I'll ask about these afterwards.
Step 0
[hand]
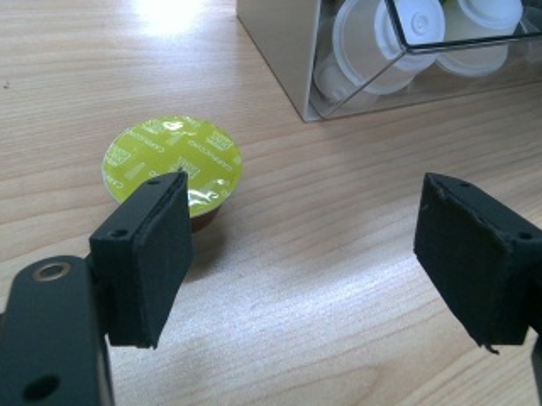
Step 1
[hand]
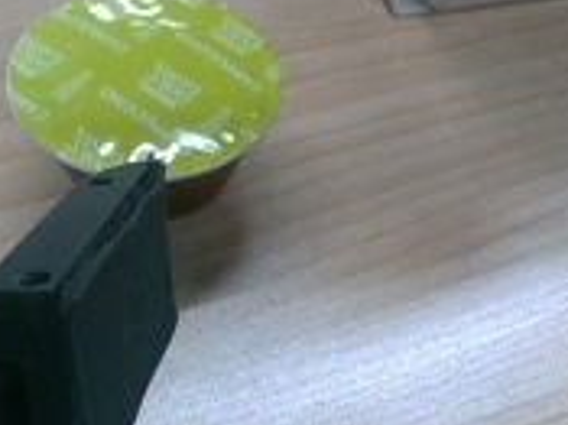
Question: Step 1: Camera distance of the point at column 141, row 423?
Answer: 5.5 in

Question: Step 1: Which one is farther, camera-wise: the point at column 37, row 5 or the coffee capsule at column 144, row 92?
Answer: The point at column 37, row 5

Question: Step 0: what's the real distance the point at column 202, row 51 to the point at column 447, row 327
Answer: 8.7 in

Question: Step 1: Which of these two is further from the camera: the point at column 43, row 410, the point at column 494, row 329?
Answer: The point at column 494, row 329

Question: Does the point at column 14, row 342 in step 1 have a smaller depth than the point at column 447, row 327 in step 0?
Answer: Yes

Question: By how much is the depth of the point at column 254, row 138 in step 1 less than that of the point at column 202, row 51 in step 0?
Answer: 4.4 in

